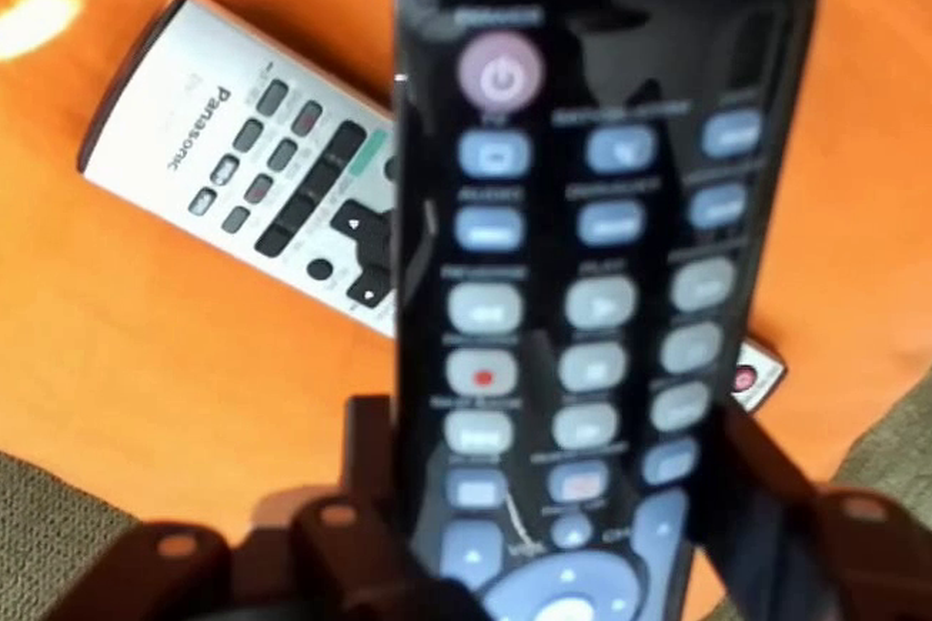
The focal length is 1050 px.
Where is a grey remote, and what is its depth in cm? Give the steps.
Location: (213, 144)
Edges: (229, 253), (326, 71)
Apparent size = √((326 − 229)² + (253 − 71)²) = 206 px
True size ≈ 4.9 cm
Distance = focal length × true size / apparent size = 1050 × 4.9 / 206 = 25.0 cm
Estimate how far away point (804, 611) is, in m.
0.127
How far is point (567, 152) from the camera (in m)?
0.118
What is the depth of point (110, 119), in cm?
23.0
